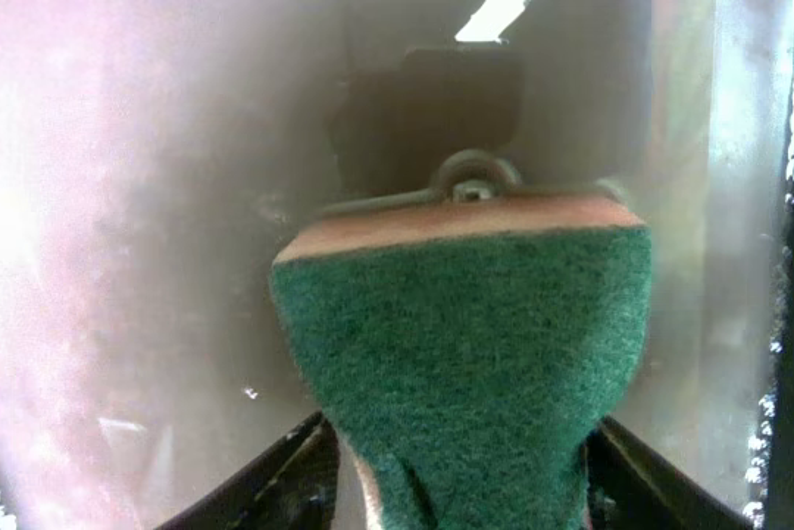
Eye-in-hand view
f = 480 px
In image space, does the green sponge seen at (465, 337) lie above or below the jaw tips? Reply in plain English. The green sponge seen at (465, 337) appears above the jaw tips in the image.
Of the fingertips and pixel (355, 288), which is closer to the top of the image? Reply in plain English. Pixel (355, 288) is closer to the top edge than the fingertips.
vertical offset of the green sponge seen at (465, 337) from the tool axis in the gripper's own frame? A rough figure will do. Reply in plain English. 0.03 m up in the tool frame.
